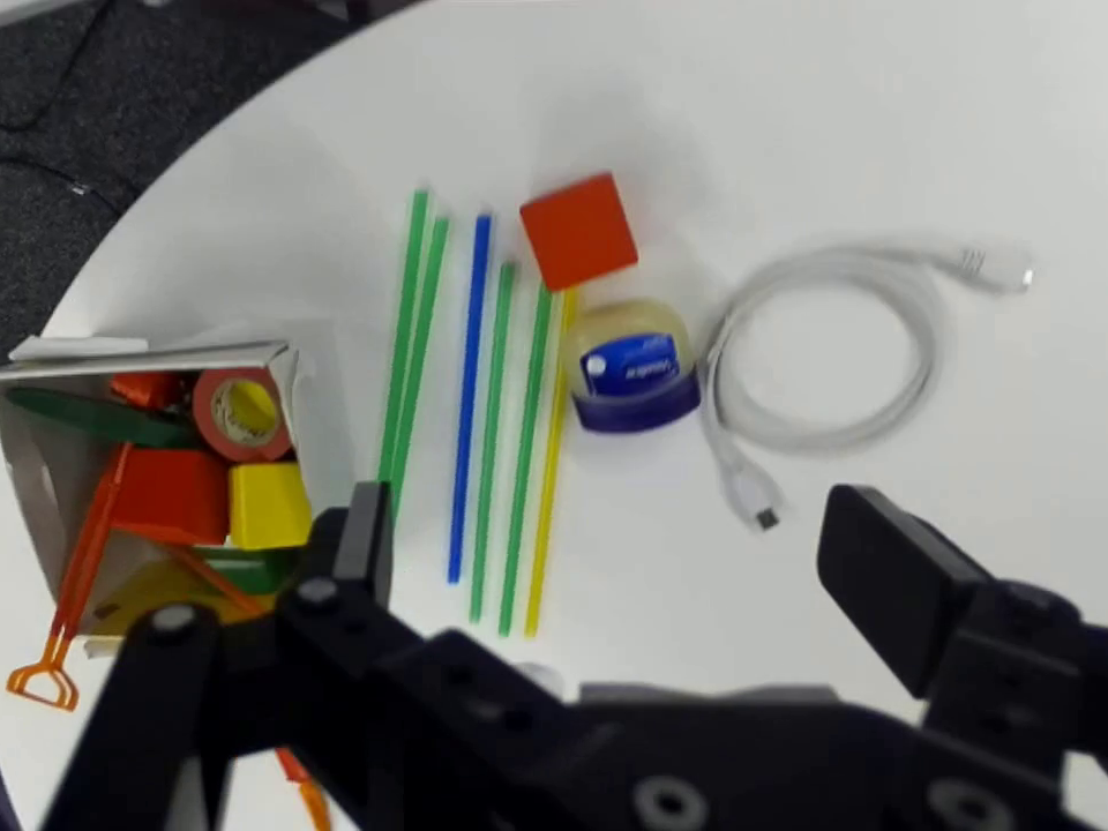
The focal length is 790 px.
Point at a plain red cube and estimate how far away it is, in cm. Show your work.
Position in the image: (577, 232)
Opposite edges: (532, 250), (626, 215)
Apparent size = sqrt((626 - 532)^2 + (250 - 215)^2) = 100 px
Actual size: about 5.1 cm
Distance from the camera = focal length * actual size / apparent size = 790 * 5.1 / 100 = 40.3 cm
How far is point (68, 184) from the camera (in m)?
1.30
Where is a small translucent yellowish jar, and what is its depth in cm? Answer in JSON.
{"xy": [633, 367], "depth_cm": 43.3}
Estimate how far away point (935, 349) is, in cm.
44.0
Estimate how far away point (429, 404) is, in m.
0.51
